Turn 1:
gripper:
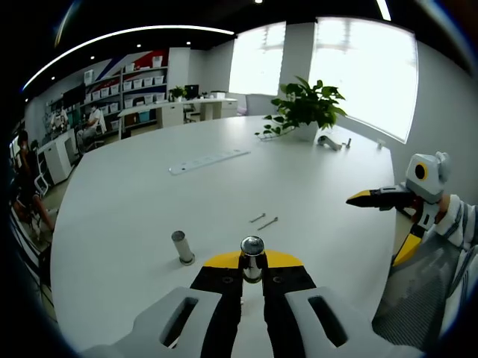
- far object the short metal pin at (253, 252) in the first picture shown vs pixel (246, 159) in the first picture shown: Pixel (246, 159) in the first picture shown.
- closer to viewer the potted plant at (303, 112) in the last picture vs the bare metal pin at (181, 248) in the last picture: The bare metal pin.
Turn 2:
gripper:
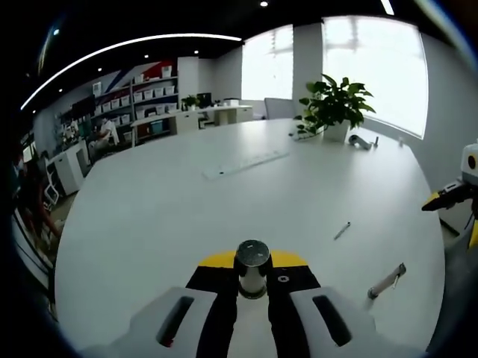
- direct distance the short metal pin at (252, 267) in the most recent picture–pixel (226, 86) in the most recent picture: 509.5 centimetres.
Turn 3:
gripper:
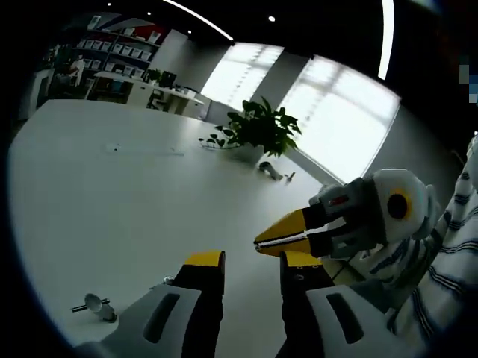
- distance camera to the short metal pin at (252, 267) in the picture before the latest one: 8.2 centimetres.
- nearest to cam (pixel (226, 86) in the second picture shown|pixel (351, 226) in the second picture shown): Pixel (351, 226) in the second picture shown.
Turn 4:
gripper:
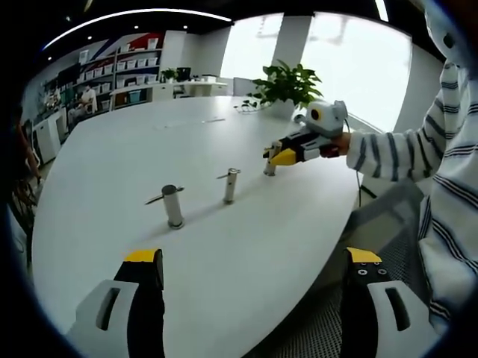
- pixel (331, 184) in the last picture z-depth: 37.8 centimetres.
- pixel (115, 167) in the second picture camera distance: 45.3 centimetres.
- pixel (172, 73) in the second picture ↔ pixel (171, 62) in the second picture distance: 42.8 centimetres.
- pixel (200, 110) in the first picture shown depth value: 366.0 centimetres.
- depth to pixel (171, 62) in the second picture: 341.6 centimetres.
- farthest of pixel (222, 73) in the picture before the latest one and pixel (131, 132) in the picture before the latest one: Pixel (222, 73) in the picture before the latest one.
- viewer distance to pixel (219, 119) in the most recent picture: 61.9 centimetres.
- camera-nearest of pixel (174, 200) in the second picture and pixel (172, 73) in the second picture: Pixel (174, 200) in the second picture.
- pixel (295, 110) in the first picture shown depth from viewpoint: 74.2 centimetres.
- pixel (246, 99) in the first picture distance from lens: 149.0 centimetres.
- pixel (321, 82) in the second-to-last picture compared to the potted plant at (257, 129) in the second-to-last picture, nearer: The potted plant at (257, 129) in the second-to-last picture.
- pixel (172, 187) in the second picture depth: 33.6 centimetres.
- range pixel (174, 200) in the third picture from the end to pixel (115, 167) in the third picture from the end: 41.5 centimetres.
